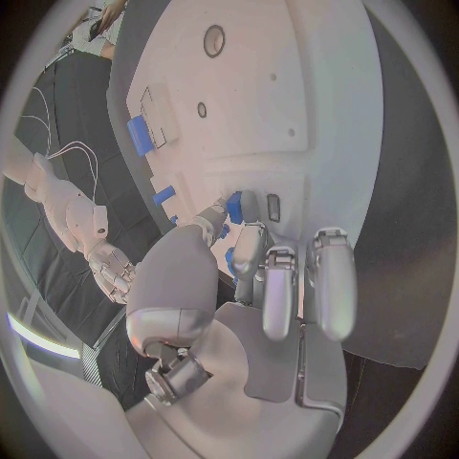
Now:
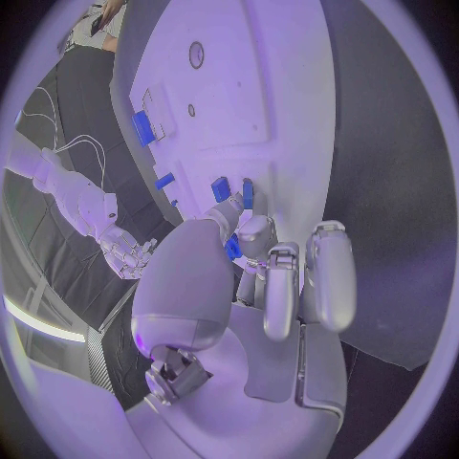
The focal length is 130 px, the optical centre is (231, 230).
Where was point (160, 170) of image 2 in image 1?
[158, 183]
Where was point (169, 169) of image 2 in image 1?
[169, 182]
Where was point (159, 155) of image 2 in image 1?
[157, 166]
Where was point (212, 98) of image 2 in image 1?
[233, 93]
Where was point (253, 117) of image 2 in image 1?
[290, 119]
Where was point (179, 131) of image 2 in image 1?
[183, 137]
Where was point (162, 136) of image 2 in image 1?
[162, 143]
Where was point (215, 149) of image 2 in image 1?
[231, 158]
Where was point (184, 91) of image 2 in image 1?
[193, 87]
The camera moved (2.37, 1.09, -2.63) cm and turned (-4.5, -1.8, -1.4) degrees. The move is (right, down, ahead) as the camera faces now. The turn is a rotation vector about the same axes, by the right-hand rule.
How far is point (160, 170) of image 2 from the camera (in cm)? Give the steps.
Match in image 1: (158, 183)
Lens distortion: too large to triangulate
Estimated depth ≈ 29.1 cm
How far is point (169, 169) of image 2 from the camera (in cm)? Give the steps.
Match in image 1: (169, 182)
Lens distortion: too large to triangulate
Estimated depth ≈ 24.3 cm
